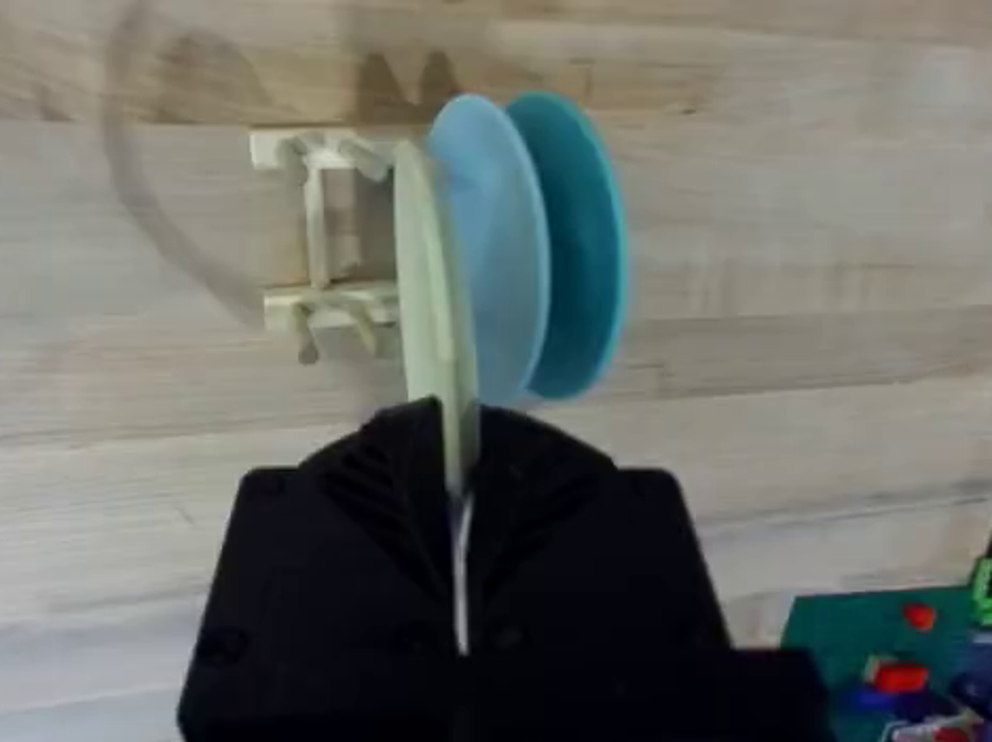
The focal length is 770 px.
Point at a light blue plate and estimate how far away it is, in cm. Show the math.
Location: (476, 146)
Edges: (469, 96), (528, 382)
Apparent span = sqrt((528 - 469)**2 + (382 - 96)**2) = 292 px
Real span ~ 10.0 cm
Depth = focal length * real span / apparent span = 770 * 10.0 / 292 = 26.4 cm
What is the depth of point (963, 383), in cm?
46.5
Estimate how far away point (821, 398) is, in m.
0.44
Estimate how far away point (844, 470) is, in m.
0.47
